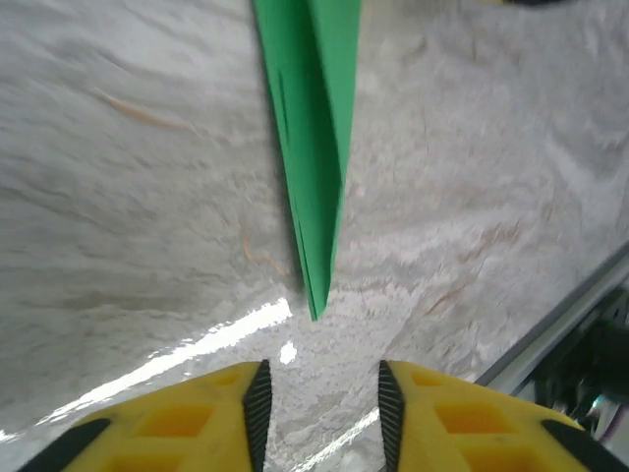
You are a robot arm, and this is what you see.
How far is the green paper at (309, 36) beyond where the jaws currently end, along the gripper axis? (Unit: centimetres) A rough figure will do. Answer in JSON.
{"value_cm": 10}
